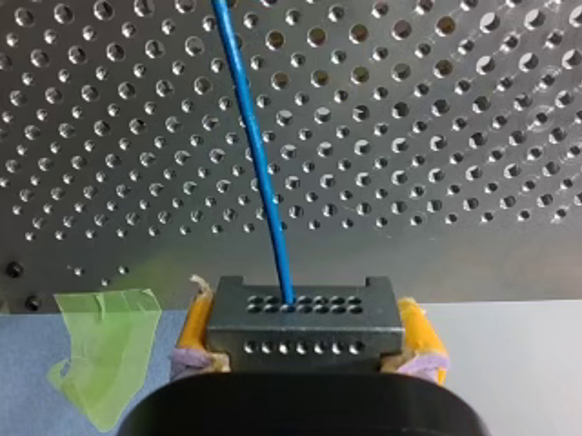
Depth to point x=195, y=133, please.
(A) 0.14 m
(B) 0.30 m

B

Need depth of point x=550, y=160 from the camera.
(A) 0.14 m
(B) 0.30 m

B

Estimate, in the real 3D scene, the distance from point x=550, y=160 to point x=195, y=133.
(A) 0.05 m
(B) 0.10 m
(C) 0.19 m

C

